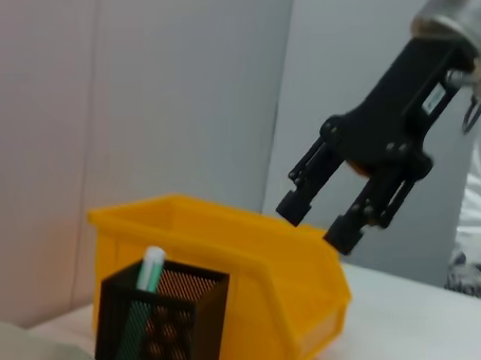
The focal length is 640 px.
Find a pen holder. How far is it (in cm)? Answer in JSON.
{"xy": [168, 327], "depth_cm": 43.5}
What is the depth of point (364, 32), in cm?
103.4
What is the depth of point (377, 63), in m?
1.051
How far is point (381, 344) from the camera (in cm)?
67.2
